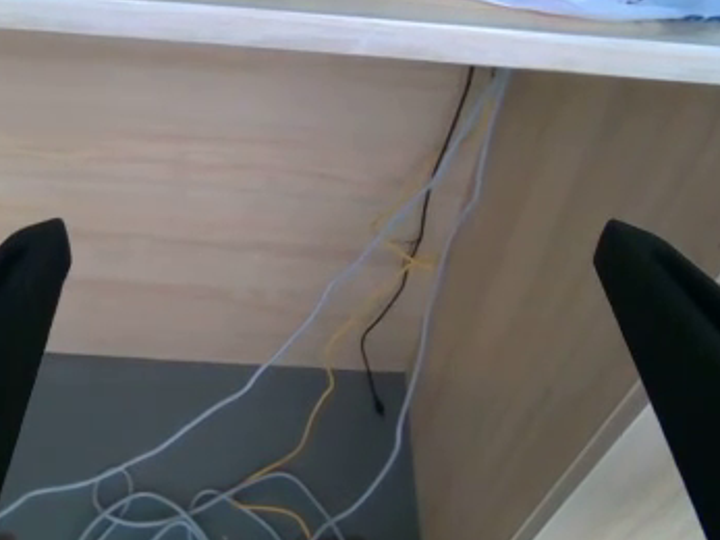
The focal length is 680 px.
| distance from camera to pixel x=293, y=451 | 110.5 cm. |
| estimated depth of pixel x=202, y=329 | 111.0 cm. |
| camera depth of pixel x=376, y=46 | 32.0 cm. |
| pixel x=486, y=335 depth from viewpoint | 81.7 cm. |
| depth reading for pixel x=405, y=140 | 85.0 cm. |
